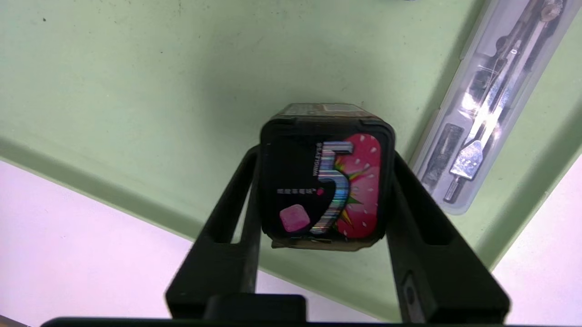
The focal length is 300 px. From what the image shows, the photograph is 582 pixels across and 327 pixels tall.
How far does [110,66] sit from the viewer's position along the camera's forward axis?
6.57 inches

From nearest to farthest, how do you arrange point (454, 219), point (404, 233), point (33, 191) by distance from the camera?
point (404, 233), point (454, 219), point (33, 191)

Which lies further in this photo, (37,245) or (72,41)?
(37,245)

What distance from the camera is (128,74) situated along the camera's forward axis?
0.167 m

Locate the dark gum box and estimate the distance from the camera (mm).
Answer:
(295, 181), 98 mm

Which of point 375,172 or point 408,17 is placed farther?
point 408,17

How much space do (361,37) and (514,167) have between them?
112 mm

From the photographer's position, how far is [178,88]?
0.167 m

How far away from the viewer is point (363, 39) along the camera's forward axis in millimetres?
152

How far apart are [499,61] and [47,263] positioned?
0.309 meters

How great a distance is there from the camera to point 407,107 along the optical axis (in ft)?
0.523

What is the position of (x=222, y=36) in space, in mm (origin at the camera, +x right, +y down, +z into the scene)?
(-38, -69, 157)

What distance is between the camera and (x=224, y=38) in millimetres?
158

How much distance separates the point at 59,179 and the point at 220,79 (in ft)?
0.397

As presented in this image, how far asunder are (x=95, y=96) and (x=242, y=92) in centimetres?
8.9

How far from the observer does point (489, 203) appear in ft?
0.558

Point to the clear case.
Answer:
(491, 113)

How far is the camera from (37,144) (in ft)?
0.605

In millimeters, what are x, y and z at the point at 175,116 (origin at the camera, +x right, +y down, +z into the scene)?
(-69, -29, 172)
